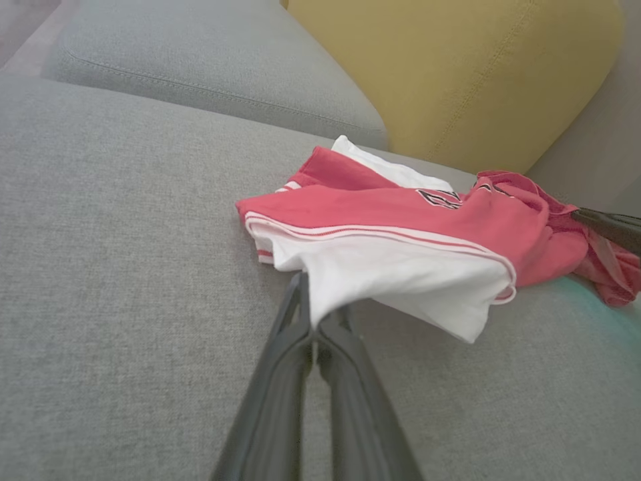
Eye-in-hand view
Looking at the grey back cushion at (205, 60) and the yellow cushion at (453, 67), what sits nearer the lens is the grey back cushion.
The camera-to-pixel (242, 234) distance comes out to 19.7 cm.
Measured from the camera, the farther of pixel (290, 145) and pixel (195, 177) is pixel (290, 145).
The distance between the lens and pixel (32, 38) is 108.5 cm.
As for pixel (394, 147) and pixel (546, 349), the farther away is pixel (394, 147).
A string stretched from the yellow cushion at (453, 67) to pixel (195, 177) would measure 53.5 cm.
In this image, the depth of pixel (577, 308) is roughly 28.8 cm.
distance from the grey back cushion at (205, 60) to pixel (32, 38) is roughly 112.1 cm
